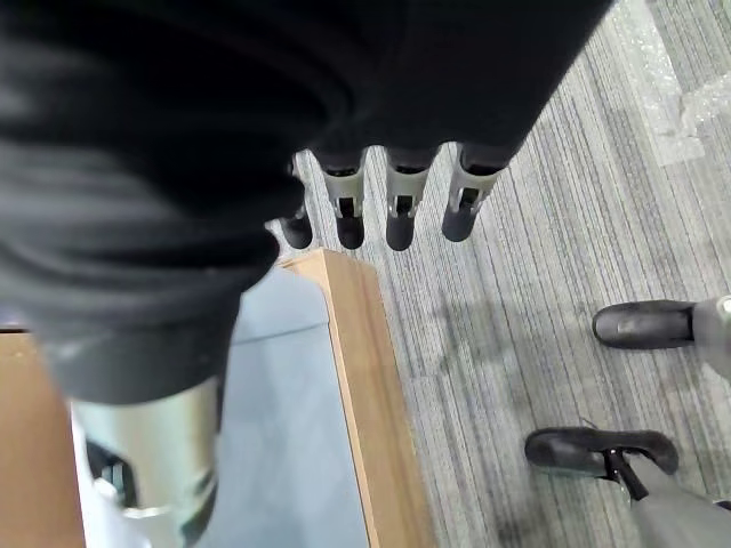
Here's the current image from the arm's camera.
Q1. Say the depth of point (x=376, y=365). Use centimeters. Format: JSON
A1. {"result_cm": 61.0}

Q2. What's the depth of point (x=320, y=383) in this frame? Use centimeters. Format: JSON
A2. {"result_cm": 43.6}

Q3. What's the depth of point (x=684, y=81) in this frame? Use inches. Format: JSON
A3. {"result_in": 21.1}

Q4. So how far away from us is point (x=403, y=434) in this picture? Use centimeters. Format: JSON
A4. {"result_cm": 64.9}

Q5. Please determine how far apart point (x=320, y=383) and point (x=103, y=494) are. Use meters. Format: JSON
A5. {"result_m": 0.369}

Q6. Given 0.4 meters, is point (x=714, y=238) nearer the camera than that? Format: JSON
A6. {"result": false}

